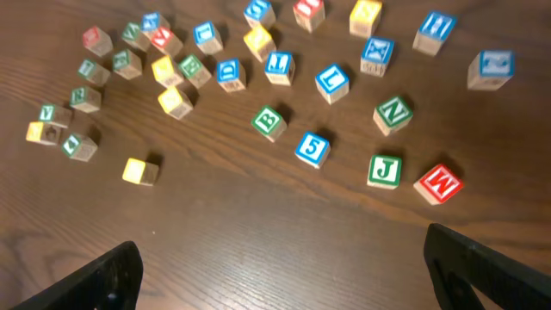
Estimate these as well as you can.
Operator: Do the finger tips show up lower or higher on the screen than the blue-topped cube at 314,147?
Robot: Lower.
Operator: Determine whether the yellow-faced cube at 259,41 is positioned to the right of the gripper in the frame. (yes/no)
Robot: No.
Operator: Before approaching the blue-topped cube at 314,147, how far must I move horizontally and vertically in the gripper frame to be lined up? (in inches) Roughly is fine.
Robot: Right by 2 in; down by 2 in.
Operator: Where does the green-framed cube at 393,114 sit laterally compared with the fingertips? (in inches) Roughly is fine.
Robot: Right by 5 in.
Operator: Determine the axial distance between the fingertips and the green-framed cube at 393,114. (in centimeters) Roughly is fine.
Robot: Roughly 22 cm.
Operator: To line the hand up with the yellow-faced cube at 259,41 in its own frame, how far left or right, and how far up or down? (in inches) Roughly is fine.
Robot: Left by 1 in; up by 2 in.
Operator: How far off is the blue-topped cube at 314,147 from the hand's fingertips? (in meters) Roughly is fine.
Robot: Roughly 0.23 m.
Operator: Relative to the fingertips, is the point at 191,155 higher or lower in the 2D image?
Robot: Higher.
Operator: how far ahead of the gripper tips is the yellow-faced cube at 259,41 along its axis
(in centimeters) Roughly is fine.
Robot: Roughly 33 cm.
